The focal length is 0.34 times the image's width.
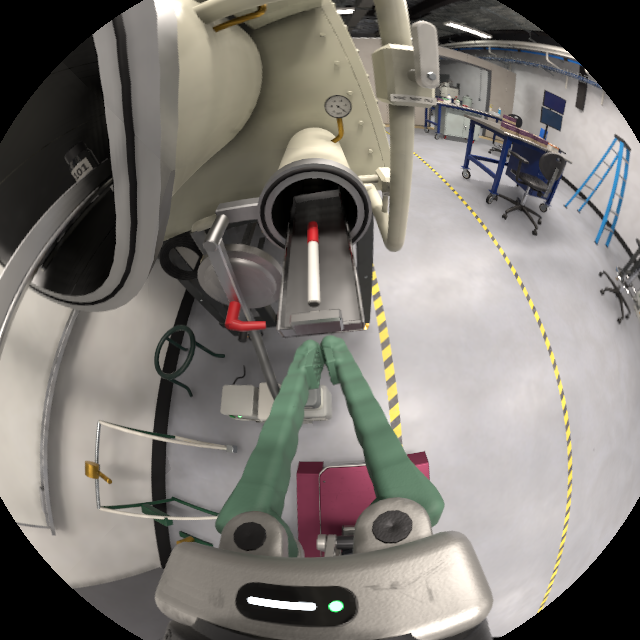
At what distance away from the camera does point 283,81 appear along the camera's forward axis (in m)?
0.25

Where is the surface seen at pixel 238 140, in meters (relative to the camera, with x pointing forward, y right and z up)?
(0.360, -0.186, 0.409)

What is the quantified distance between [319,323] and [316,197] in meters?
0.26

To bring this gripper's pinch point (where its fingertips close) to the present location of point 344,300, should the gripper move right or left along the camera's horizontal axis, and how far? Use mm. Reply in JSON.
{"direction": "right", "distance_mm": 23}

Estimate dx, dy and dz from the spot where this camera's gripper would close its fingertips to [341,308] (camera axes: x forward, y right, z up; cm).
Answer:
(4.5, 1.9, 3.8)

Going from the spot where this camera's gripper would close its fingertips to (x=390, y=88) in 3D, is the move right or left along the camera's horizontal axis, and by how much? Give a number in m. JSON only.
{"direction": "right", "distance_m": 0.063}

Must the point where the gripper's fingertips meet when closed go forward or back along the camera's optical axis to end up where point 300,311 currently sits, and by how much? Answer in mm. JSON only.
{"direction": "forward", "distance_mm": 51}

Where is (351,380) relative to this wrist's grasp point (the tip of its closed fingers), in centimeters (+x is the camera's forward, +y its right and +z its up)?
(-6.3, 1.4, -0.5)

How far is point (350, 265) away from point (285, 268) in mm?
73

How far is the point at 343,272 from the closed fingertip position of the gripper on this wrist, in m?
0.11

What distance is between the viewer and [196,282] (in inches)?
33.09

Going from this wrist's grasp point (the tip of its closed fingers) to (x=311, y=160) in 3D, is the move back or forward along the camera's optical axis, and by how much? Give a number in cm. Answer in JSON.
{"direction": "forward", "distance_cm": 2.4}

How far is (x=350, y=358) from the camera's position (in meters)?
0.13

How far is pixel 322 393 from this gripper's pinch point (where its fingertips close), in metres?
0.69

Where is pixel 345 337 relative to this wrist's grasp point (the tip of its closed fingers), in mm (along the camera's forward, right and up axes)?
(1029, 138, -70)

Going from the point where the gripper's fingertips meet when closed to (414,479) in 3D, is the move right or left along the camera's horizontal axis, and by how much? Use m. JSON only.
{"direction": "right", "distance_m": 0.024}

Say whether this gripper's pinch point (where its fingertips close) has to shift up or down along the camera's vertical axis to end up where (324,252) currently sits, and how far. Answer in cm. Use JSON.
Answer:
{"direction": "up", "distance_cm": 10.9}

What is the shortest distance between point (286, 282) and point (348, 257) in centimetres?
7.8

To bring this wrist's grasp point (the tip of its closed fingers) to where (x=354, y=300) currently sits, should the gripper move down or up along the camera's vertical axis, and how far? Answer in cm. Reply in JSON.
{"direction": "up", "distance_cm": 4.6}

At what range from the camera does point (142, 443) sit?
830mm
